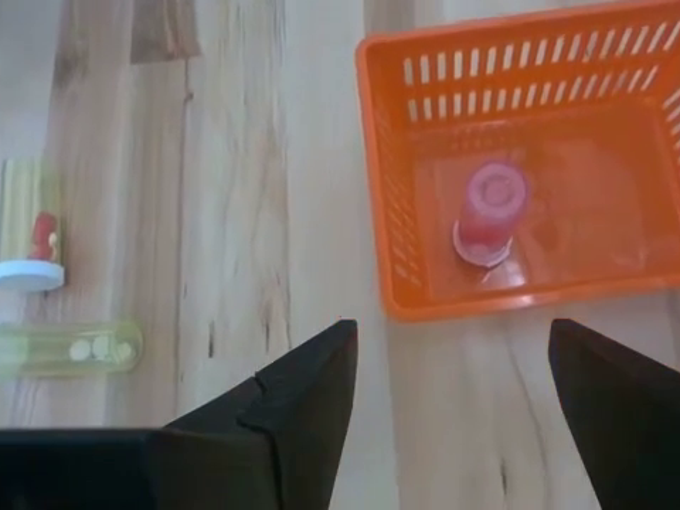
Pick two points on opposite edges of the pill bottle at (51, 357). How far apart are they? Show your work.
Physical size ≈ 2.4 cm
Opposite edges: (51, 325), (51, 376)
Apparent size = 376 - 325 = 51 px
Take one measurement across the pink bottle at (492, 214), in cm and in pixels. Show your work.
Physical size ≈ 1.9 cm
Opposite edges: (463, 205), (517, 223)
Apparent size = √((517 - 463)² + (223 - 205)²) = 57 px
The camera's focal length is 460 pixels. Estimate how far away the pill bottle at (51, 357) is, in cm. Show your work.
Distance = focal length × physical size / apparent size = 460 × 2.4 / 51 = 21.6 cm
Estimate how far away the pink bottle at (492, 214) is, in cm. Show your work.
Distance = focal length × physical size / apparent size = 460 × 1.9 / 57 = 15.3 cm
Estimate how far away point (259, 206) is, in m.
0.227
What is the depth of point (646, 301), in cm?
20.6
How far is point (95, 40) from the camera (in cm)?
25.7
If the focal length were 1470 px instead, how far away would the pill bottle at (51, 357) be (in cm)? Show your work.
Distance = focal length × physical size / apparent size = 1470 × 2.4 / 51 = 69.2 cm
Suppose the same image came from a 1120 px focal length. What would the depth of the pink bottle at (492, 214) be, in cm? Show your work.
Distance = focal length × physical size / apparent size = 1120 × 1.9 / 57 = 37.3 cm
